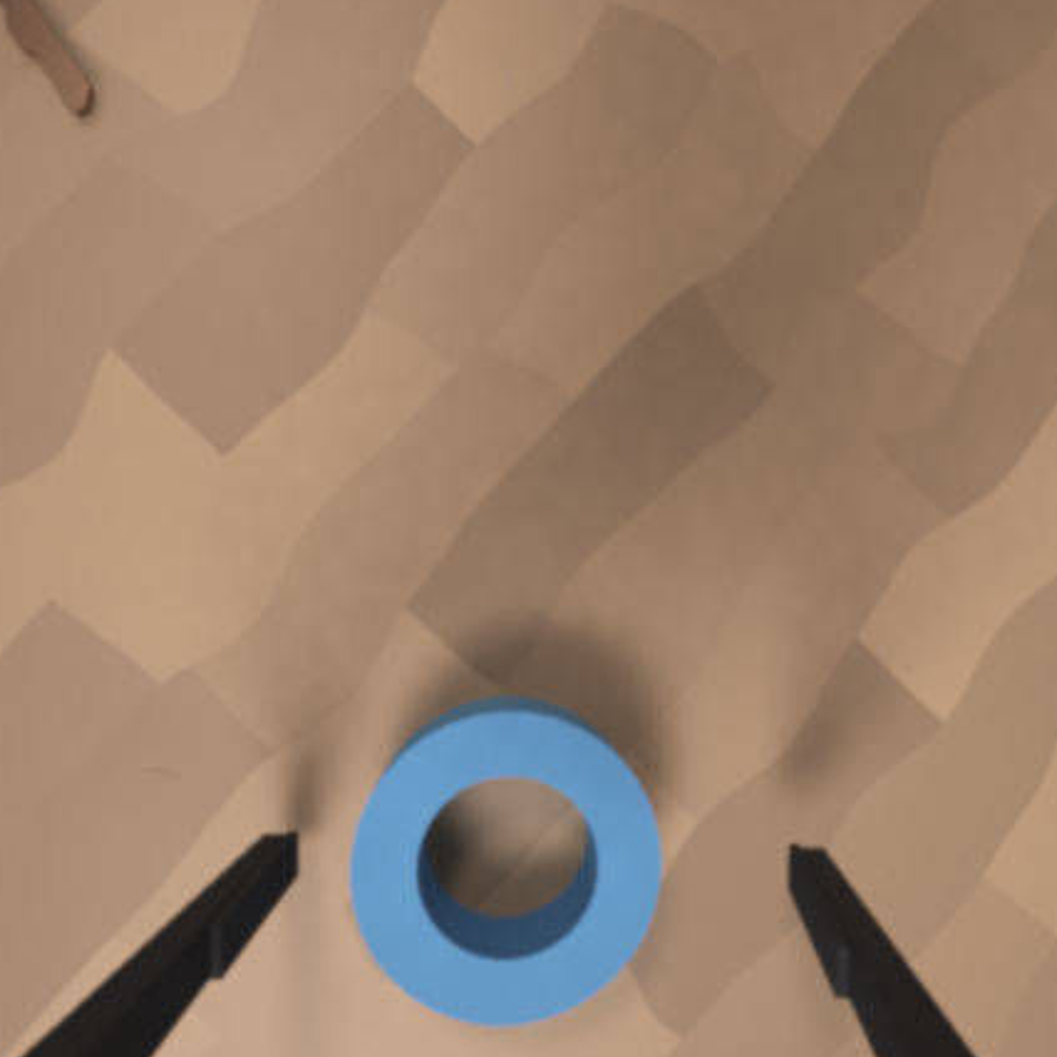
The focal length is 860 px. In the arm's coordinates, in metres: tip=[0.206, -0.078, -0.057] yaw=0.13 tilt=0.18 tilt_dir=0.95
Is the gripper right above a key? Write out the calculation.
Key: pixel (16, 6)
Going straight down, the gripper lands at: (538, 837)
Gap right in the picture ≈ -0.102 m
Gap up in the picture ≈ 0.159 m
Picture right, in the arm's axes = (cos(yaw), sin(yaw)) = (cos(0.13), sin(0.13)) = (0.992, 0.130)
Picture up, in the arm's axes = (-sin(yaw), cos(yaw)) = (-0.130, 0.992)
Move = gap right × picture right + gap up × picture up = -0.102 × (0.992, 0.130) + 0.159 × (-0.130, 0.992) = (-0.122, 0.144) m
Goal = tip + move = (0.206, -0.078) + (-0.122, 0.144) = (0.084, 0.066) m
Length of the move = √((-0.122)² + 0.144²) = 0.189 m
Lined up (within 0.02 m)? 0.189 ≥ 0.02, so no
